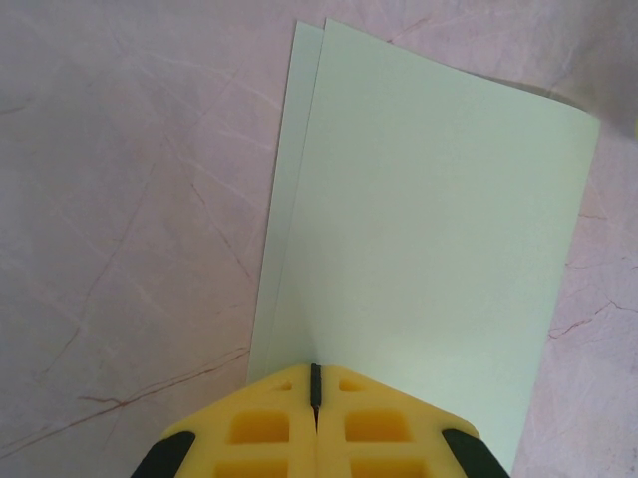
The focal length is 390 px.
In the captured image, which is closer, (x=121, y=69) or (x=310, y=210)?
(x=121, y=69)

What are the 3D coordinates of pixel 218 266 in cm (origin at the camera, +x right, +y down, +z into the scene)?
(-1.9, 0.5, 7.8)

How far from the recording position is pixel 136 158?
67mm

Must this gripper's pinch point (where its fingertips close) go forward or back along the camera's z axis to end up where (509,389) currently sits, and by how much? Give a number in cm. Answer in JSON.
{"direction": "forward", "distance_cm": 3.9}

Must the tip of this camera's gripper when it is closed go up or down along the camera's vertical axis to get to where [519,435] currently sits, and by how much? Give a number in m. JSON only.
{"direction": "down", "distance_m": 0.036}

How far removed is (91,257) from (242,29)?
0.049 m

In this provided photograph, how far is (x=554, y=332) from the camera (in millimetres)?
137

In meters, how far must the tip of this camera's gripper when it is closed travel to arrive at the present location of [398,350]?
0.026

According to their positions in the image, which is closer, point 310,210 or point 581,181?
point 310,210

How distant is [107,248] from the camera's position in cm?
6.8

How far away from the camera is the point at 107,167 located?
0.215 ft

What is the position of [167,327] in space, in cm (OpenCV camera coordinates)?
(-2.8, 1.7, 7.6)

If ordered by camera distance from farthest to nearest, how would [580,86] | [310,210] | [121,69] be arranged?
1. [580,86]
2. [310,210]
3. [121,69]

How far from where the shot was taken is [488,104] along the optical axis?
100 millimetres

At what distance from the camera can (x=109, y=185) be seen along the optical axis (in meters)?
0.066

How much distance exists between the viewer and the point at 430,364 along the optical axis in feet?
0.366

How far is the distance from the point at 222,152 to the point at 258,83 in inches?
0.58

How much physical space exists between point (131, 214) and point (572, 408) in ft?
0.576

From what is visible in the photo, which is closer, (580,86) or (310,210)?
(310,210)

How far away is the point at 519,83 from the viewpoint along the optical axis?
0.103 metres

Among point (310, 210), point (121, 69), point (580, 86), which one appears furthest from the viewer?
point (580, 86)

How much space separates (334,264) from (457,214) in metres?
0.038

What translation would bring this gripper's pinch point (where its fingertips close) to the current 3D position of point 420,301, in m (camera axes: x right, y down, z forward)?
(0.028, -0.019, 0.012)

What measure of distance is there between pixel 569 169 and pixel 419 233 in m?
0.061

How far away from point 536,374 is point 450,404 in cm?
4.2

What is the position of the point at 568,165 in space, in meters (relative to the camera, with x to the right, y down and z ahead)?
(0.079, -0.023, 0.120)

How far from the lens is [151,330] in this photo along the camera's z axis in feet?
0.245
